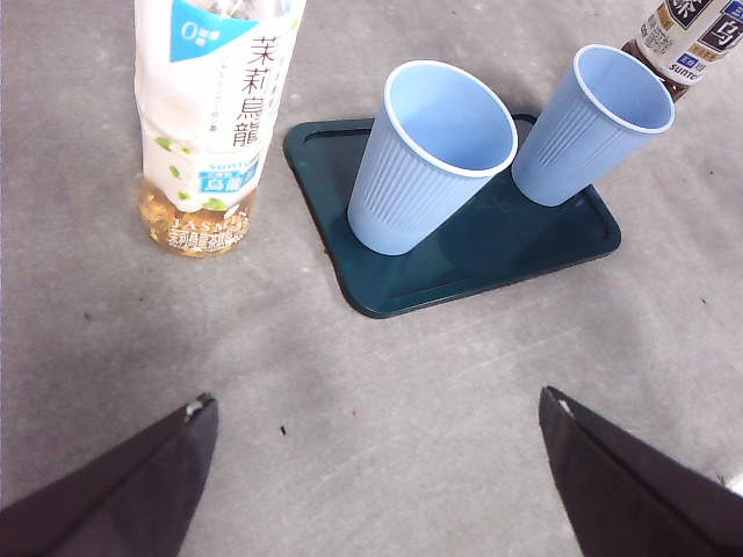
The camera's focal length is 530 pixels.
Hand cam up/down from the gripper's centerline for the bottle at pixel (685, 35): Up
L/R of the bottle at pixel (685, 35) w.r.t. gripper: Right
